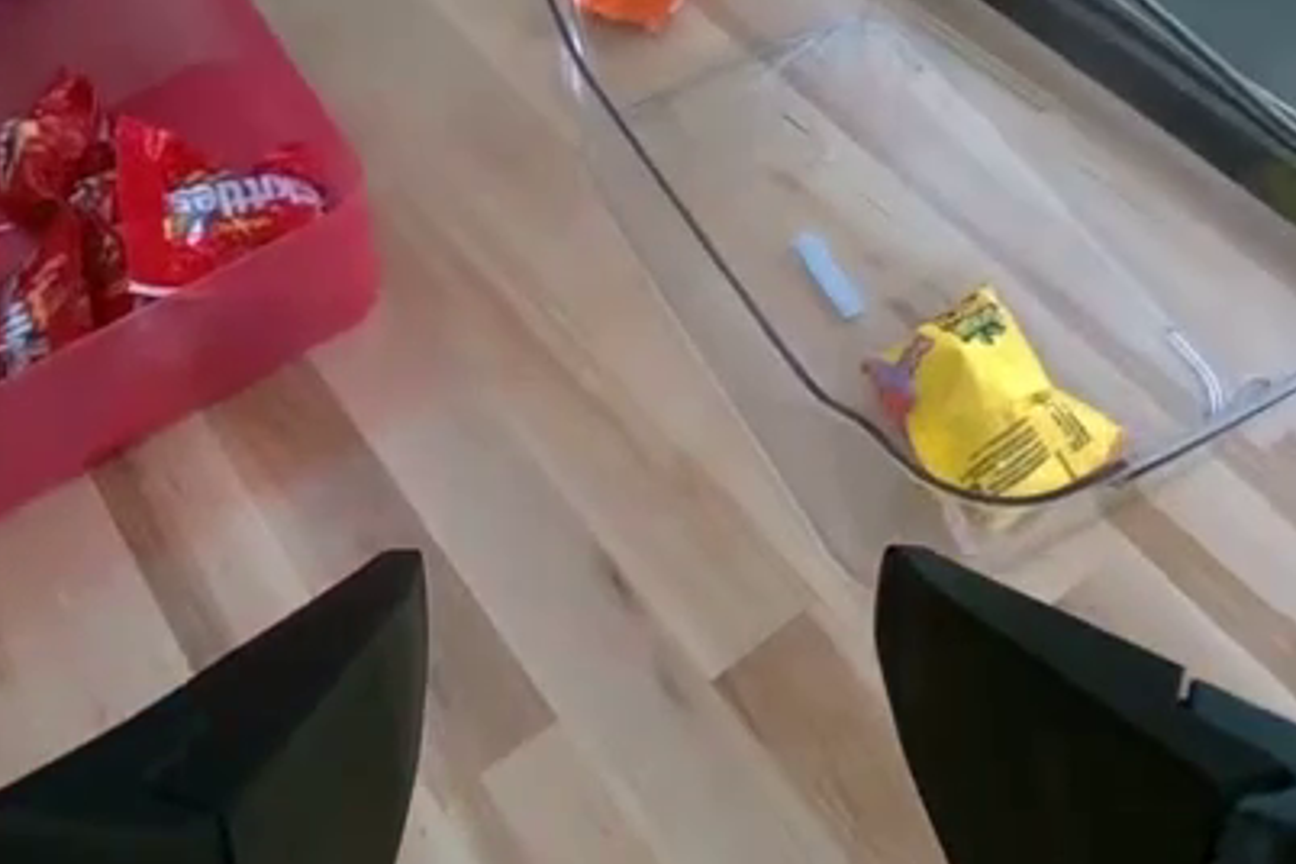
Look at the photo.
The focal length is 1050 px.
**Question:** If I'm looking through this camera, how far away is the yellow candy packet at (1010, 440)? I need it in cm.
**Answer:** Close to 32 cm.

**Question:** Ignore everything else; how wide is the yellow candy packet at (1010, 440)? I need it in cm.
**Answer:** About 5 cm.

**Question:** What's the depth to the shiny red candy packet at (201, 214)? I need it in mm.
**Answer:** The depth is 389 mm.

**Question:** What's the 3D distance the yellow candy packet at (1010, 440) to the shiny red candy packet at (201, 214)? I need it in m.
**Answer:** That's roughly 0.29 m.

